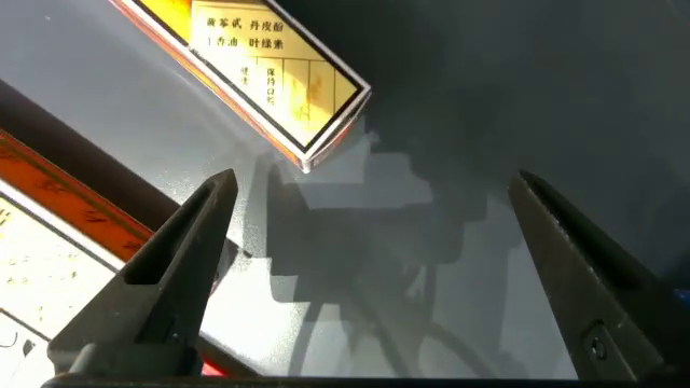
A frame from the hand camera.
closest to lens, the back box located at (274, 74) or pixel (54, 75): The back box located at (274, 74).
closer one (pixel (116, 255), pixel (413, 18)): Pixel (116, 255).
closer one (pixel (539, 309), pixel (171, 190)): Pixel (171, 190).
measured depth of pixel (473, 113): 182 millimetres.
pixel (262, 356) camera depth: 174 millimetres.
distance between the back box located at (274, 74) and pixel (54, 75): 112 millimetres.
